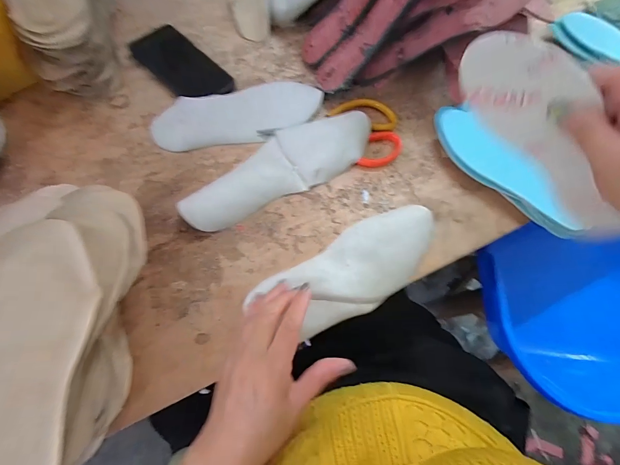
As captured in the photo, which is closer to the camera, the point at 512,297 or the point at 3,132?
the point at 3,132

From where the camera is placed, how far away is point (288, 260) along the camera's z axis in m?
0.36

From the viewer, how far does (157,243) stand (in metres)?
0.35

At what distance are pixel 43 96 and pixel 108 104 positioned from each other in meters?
0.10

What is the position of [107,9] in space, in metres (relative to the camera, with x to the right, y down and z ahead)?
(-0.302, -0.333, 0.455)

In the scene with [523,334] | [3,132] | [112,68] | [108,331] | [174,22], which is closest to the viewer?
[108,331]

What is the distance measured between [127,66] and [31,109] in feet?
0.47

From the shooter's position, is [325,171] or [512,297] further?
[512,297]

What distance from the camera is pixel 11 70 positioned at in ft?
1.37

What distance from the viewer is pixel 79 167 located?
1.279 feet

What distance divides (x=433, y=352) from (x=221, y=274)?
314 mm

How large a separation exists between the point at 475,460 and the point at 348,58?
44.4 cm

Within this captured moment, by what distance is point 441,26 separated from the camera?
0.39m

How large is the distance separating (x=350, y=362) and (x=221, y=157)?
0.978 ft

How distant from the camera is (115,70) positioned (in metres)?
0.44

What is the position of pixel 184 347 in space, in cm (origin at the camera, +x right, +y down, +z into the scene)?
(-13.0, 11.8, 31.4)

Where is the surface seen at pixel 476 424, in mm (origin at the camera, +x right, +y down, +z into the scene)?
(171, 197, 313)

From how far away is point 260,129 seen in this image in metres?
0.42

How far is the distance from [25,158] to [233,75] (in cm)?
29.1

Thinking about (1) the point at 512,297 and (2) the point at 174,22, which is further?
(1) the point at 512,297

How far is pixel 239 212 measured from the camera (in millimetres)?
373

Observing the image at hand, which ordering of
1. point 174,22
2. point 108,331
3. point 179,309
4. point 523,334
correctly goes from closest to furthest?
point 108,331, point 179,309, point 174,22, point 523,334

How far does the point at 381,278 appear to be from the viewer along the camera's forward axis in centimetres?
35.2
